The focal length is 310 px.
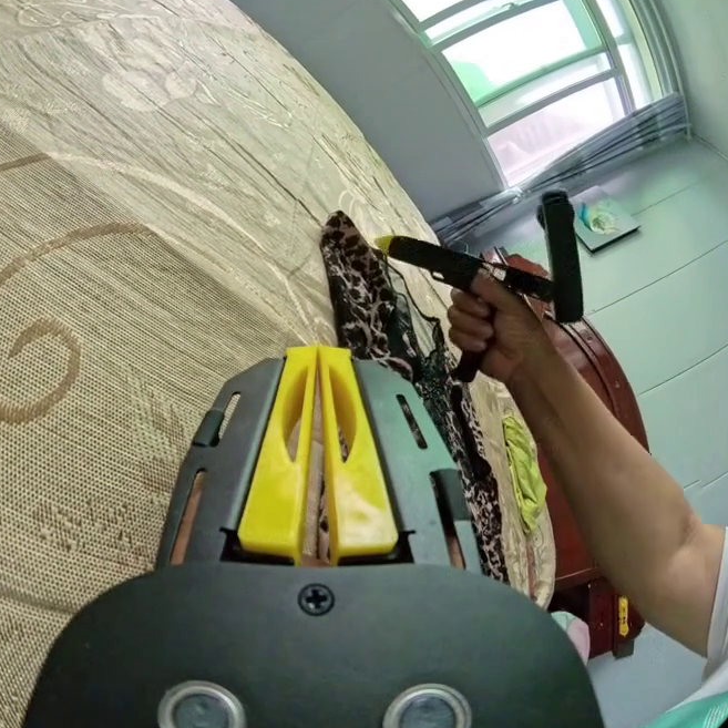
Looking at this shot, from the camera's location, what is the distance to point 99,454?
104mm

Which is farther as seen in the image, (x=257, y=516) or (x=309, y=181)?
(x=309, y=181)

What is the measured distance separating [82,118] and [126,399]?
23.2 cm

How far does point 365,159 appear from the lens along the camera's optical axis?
0.999 m

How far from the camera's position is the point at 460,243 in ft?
8.422

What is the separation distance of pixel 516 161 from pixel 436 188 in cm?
92.3

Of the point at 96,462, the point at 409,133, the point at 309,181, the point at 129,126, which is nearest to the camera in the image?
the point at 96,462

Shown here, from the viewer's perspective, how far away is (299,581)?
0.158ft

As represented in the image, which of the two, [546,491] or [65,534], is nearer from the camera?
[65,534]

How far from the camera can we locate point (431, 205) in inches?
96.89

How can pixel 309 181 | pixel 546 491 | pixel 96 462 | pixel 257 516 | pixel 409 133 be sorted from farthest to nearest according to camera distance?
pixel 409 133 → pixel 546 491 → pixel 309 181 → pixel 96 462 → pixel 257 516

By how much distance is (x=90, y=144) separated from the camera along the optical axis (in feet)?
0.440

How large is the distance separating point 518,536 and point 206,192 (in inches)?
44.63

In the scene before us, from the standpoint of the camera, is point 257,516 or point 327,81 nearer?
point 257,516

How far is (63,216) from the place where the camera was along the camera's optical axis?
0.372ft

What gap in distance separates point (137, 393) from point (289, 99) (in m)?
0.807

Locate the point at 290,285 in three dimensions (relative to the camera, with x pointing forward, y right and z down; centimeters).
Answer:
(28.4, -6.8, -7.4)

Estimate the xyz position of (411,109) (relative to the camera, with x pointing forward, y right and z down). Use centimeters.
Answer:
(172.1, 38.9, -172.4)

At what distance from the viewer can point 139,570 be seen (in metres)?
0.098

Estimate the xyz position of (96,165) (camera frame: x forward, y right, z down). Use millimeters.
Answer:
(138, -180, -140)

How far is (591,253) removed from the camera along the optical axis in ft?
6.476

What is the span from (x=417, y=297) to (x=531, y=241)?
2288 mm

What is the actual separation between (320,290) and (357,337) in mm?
66
